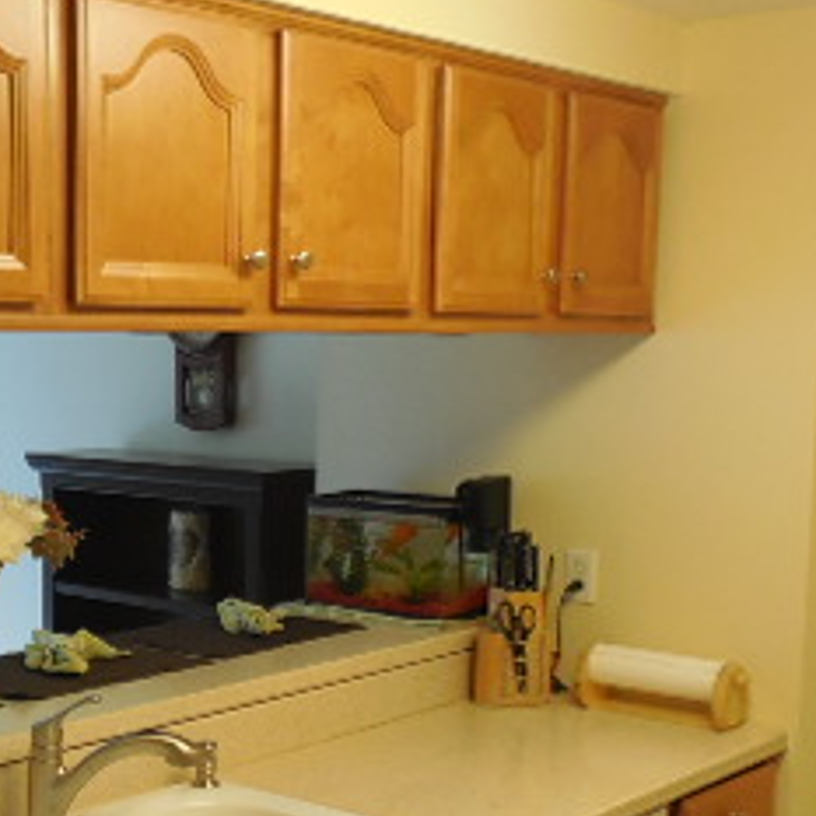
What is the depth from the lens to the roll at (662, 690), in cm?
332.4
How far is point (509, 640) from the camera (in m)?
3.526
